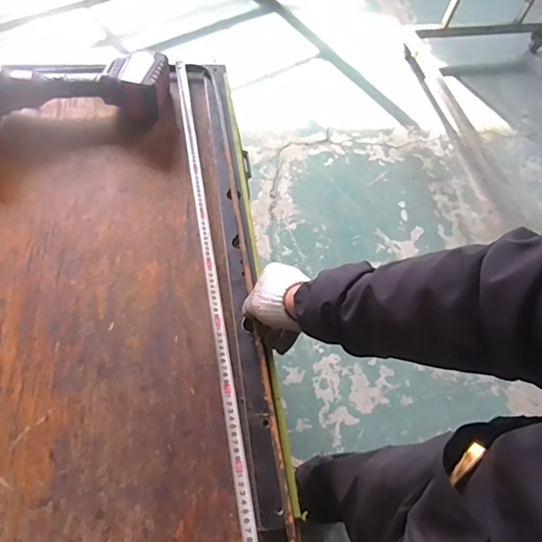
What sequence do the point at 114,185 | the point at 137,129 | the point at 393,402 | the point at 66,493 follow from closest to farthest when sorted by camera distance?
the point at 66,493 < the point at 114,185 < the point at 137,129 < the point at 393,402

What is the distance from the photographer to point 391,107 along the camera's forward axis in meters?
2.211

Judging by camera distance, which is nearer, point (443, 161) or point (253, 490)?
point (253, 490)

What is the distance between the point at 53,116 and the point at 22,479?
0.645 metres

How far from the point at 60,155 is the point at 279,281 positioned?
1.640 feet

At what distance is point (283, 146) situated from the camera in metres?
1.979

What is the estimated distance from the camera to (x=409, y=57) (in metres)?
2.322

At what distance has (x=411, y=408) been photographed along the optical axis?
1430 millimetres

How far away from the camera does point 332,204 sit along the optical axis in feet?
6.062

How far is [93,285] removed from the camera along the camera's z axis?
27.35 inches

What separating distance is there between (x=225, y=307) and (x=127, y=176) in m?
0.317

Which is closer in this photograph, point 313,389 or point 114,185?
point 114,185

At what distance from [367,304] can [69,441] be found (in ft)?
1.355

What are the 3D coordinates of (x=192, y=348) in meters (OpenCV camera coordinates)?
(-0.113, 0.111, 0.655)

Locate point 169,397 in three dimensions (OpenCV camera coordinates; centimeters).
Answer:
(-13.8, 17.2, 61.8)

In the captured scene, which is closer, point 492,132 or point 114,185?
point 114,185

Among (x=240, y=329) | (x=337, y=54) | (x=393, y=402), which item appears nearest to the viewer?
(x=240, y=329)

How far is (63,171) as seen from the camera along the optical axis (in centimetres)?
81.2

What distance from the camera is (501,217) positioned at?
1942mm

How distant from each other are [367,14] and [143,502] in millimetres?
2681

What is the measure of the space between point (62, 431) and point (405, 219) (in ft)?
5.109

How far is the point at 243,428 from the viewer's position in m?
0.598

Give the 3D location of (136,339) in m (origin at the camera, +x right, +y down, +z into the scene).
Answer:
(-0.195, 0.099, 0.660)
